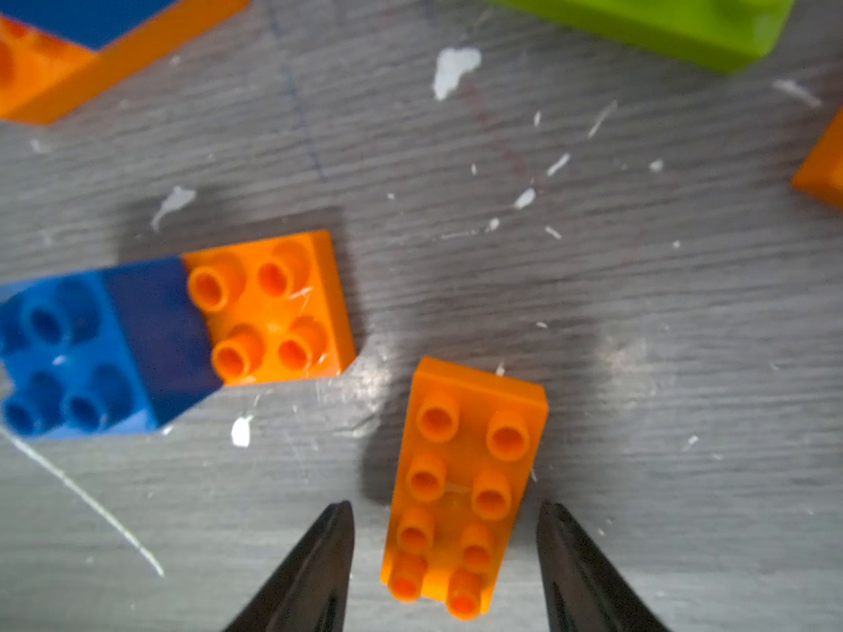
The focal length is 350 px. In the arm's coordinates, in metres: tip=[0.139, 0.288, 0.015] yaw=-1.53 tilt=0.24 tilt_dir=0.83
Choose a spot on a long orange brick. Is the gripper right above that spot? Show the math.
Long orange brick: pixel (469, 481)
Going straight down, the gripper lands at: (458, 520)
Gap right in the image ≈ 0.004 m
Gap up in the image ≈ 0.017 m
Image right, in the arm's axes = (cos(yaw), sin(yaw)) = (cos(-1.53), sin(-1.53)) = (0.041, -0.999)
Image up, in the arm's axes = (-sin(yaw), cos(yaw)) = (0.999, 0.041)
Move = gap right · image right + gap up · image up = 0.004 · (0.041, -0.999) + 0.017 · (0.999, 0.041) = (0.017, -0.003) m
Goal = tip + move = (0.139, 0.288) + (0.017, -0.003) = (0.156, 0.285) m
Length of the move = √(0.017² + (-0.003)²) = 0.017 m
Lined up (within 0.02 m)? 0.017 < 0.02, so yes
